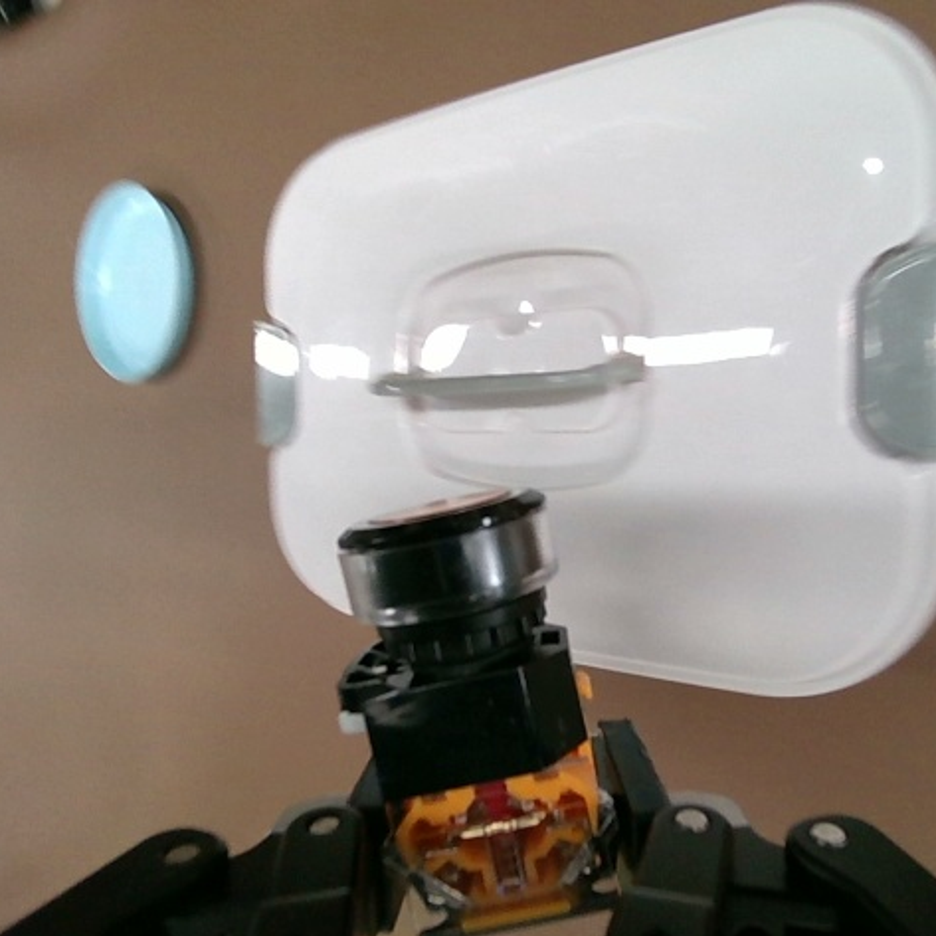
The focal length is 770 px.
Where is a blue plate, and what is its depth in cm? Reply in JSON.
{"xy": [135, 278], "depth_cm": 73.6}
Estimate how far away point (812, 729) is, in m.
0.413
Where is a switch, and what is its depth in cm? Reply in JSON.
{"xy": [462, 683], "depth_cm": 11.1}
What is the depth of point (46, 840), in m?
0.939
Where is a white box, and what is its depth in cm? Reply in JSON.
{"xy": [758, 238], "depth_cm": 25.9}
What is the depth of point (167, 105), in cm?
70.8
